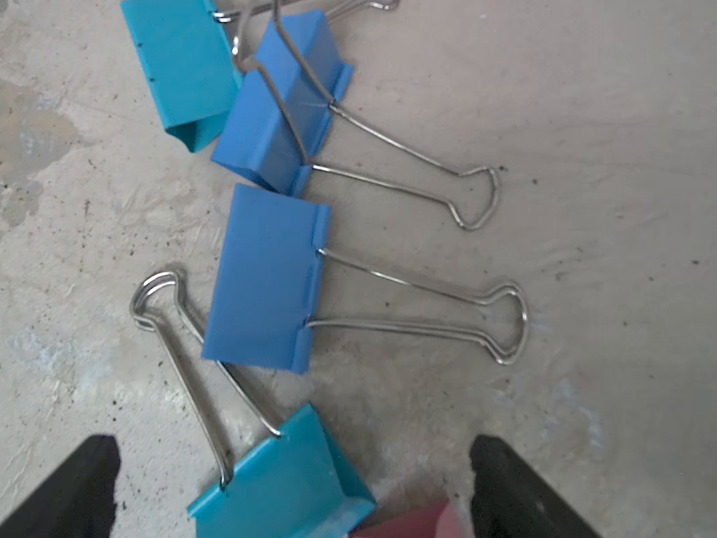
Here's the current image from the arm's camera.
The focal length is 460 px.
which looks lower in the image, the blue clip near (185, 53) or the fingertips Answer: the fingertips
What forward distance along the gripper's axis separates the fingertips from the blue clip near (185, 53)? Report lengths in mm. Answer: 102
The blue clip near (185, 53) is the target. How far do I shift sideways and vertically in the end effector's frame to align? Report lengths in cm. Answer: 3.9 to the left, 6.2 up
